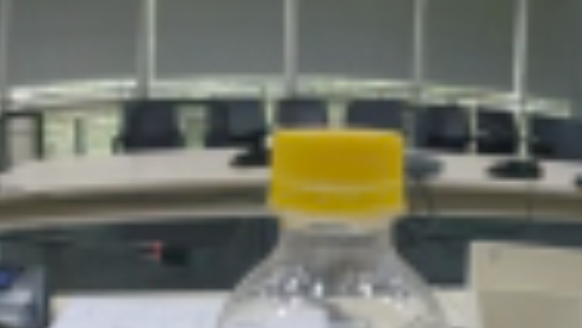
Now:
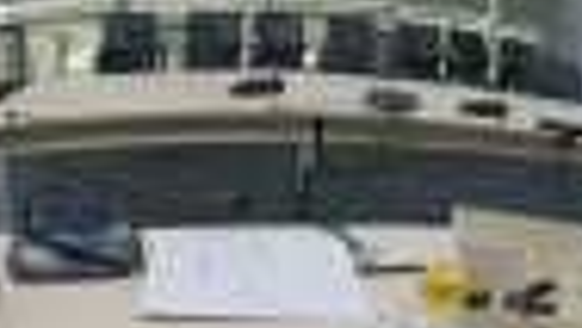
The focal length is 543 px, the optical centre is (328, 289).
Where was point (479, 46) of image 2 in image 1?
[510, 124]
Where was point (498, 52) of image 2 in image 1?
[528, 128]
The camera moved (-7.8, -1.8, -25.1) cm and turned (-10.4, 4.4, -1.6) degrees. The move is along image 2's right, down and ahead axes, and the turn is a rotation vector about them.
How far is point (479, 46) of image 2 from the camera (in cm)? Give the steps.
Same point in image 1: (510, 124)
Lens distortion: too large to triangulate
Depth ≈ 566.6 cm
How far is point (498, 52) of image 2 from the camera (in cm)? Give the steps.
Same point in image 1: (528, 128)
Lens distortion: too large to triangulate
Depth ≈ 588.6 cm
